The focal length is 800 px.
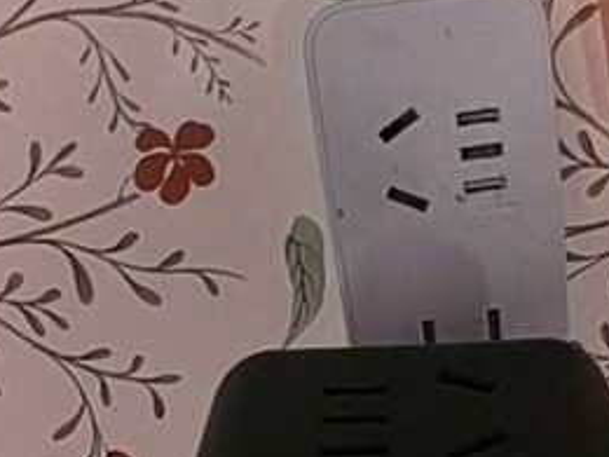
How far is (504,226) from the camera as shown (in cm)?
14.5

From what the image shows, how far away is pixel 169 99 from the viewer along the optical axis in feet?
0.540

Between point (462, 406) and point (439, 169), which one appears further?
point (439, 169)

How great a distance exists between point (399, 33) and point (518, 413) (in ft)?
0.230

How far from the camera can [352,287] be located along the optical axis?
0.486 feet

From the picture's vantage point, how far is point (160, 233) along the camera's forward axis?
17.4 cm

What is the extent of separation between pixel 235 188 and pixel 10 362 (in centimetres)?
7.1

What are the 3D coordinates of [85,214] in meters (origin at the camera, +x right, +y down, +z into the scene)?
(-0.048, -0.003, 0.172)

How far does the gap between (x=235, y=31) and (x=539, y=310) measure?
0.083m

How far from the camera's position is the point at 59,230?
0.173 meters

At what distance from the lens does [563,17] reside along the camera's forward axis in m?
0.159

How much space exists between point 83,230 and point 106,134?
2.2 cm

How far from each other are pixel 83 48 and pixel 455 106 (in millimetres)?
79

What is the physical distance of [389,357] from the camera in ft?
0.358

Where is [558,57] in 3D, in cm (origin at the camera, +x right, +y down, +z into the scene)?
(5.4, -3.7, 16.2)

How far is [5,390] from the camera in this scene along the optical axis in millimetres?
186

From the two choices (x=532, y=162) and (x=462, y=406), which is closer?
(x=462, y=406)

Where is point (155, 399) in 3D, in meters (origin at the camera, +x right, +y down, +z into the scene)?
(-0.036, 0.040, 0.186)

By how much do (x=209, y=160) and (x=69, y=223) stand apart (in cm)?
3.5

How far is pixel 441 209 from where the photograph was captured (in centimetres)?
14.4
